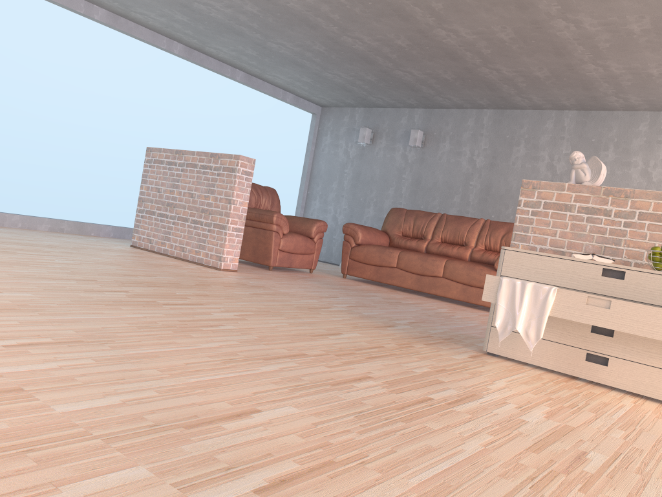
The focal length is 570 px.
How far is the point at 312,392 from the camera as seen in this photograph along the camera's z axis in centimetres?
190

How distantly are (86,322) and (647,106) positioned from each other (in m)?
6.29

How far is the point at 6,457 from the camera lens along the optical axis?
1.11m

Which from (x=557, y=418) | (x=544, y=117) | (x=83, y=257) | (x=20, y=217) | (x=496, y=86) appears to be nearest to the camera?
(x=557, y=418)

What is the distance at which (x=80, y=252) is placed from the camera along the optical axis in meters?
4.70

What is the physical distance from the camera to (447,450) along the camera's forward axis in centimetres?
157

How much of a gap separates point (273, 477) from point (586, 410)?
1.58 meters

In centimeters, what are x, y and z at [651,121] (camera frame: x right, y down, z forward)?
(362, -143, 648)

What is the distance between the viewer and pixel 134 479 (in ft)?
3.65

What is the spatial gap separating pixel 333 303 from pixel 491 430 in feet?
8.14

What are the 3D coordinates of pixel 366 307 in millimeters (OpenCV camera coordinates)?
(268, 449, 4356)

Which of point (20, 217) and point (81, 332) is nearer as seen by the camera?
point (81, 332)

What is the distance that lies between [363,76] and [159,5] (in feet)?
8.25

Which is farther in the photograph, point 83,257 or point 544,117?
point 544,117

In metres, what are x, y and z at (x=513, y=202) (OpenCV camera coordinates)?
(2.34, -0.58, 7.34)

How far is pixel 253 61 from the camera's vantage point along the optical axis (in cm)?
730

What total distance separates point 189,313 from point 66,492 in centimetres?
189

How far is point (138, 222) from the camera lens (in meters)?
5.96

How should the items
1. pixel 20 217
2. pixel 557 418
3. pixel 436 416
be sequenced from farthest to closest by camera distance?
pixel 20 217 → pixel 557 418 → pixel 436 416

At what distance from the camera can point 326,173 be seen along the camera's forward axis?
9.19m

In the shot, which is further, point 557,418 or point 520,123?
point 520,123

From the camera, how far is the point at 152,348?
2.10 meters

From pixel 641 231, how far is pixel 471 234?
3.36 metres
